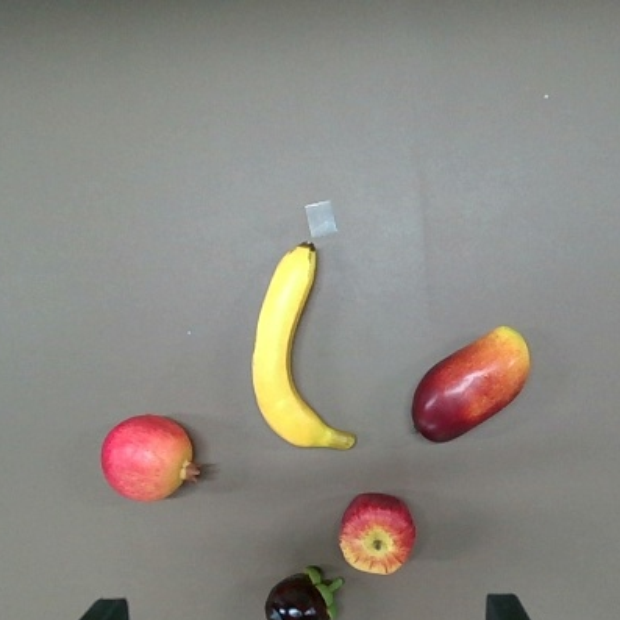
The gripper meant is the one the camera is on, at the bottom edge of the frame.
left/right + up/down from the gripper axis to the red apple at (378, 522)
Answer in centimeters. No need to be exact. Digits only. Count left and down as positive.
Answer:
(-3, 9)
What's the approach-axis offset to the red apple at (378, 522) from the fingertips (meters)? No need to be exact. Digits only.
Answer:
0.35
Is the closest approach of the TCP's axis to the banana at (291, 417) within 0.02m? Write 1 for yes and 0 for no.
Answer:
0
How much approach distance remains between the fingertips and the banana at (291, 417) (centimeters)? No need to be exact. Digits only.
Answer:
38
